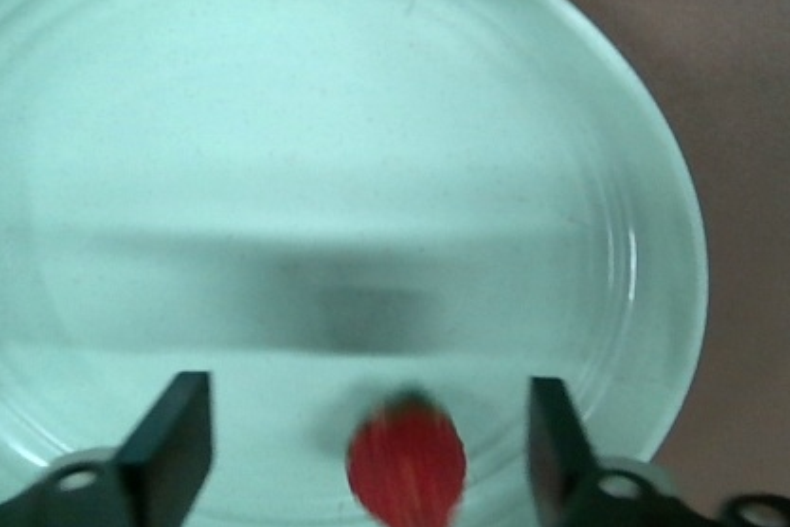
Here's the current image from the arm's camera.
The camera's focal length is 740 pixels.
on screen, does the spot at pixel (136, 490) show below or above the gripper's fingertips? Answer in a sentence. In the picture, the spot at pixel (136, 490) is below the gripper's fingertips.
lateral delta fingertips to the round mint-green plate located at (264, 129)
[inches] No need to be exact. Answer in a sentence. With respect to the gripper tips, the lateral displacement of the round mint-green plate located at (264, 129) is 1 in to the left.
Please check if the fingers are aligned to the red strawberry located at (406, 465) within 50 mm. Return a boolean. true
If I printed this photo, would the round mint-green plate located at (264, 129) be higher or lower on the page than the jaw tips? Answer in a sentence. The round mint-green plate located at (264, 129) is higher in the photo.
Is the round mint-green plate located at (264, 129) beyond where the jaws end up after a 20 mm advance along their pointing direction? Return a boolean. false
